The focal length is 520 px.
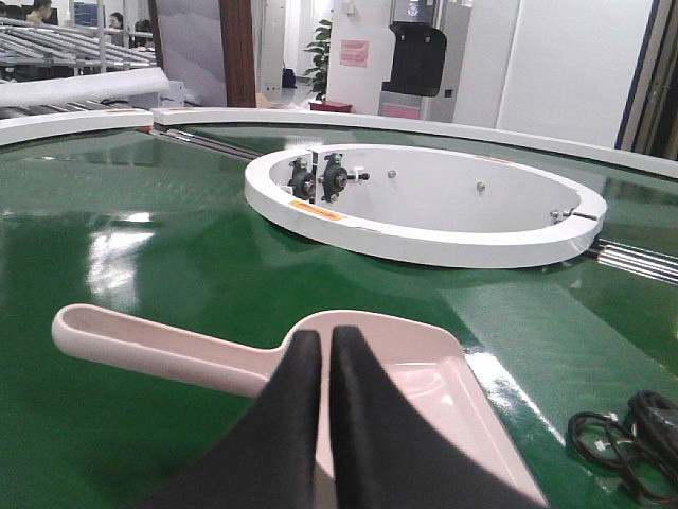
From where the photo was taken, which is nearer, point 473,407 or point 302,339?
point 302,339

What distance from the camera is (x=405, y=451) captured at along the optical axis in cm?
7.4

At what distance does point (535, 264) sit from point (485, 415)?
0.318 metres

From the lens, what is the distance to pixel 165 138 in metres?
1.235

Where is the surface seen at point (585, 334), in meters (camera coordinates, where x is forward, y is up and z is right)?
(0.510, -0.100, 0.250)

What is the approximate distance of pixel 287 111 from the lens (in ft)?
5.323

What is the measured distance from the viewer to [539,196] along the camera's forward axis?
100.8 cm

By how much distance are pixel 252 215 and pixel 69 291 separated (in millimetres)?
293

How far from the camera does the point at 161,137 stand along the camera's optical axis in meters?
1.247

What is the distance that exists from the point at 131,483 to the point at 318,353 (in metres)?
0.250

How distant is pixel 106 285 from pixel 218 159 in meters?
0.590

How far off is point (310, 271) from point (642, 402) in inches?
13.01

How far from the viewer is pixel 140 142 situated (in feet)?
3.795

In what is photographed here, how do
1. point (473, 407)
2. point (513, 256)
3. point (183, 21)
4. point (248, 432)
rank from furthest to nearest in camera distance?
point (183, 21) → point (513, 256) → point (473, 407) → point (248, 432)

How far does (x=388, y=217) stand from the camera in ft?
3.882

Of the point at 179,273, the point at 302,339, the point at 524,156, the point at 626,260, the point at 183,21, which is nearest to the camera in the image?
the point at 302,339

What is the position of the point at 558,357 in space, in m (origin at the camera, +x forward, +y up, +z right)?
(0.466, -0.112, 0.205)

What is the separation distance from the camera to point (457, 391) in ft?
1.317

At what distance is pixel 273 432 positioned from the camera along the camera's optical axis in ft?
0.263

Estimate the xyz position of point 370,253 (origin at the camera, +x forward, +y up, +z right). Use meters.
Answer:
(0.634, -0.028, 0.053)

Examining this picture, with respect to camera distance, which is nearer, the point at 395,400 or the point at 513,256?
the point at 395,400

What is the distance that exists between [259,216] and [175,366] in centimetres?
47.6
